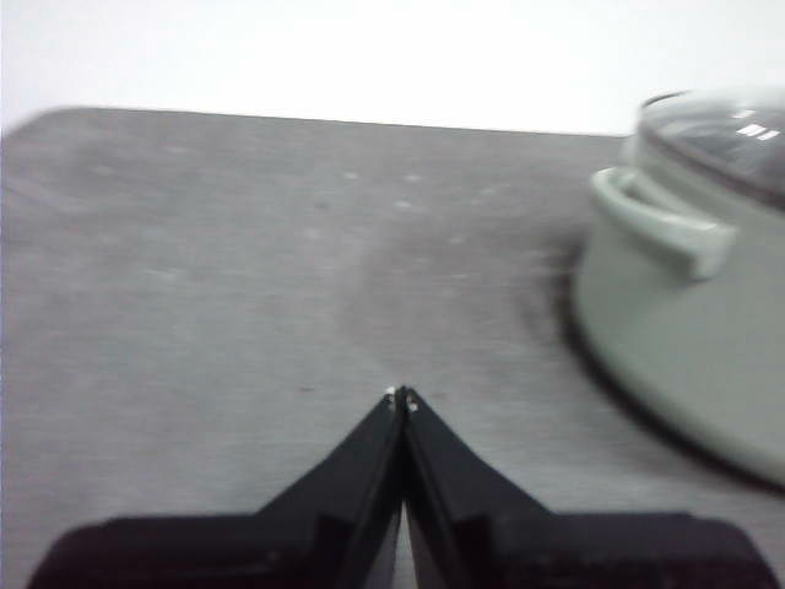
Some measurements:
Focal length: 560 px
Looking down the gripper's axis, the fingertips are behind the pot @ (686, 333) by 12.4 cm.
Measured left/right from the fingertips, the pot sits 13.3 cm right.
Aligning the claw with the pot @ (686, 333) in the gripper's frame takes 13.3 cm right and 3.7 cm down.
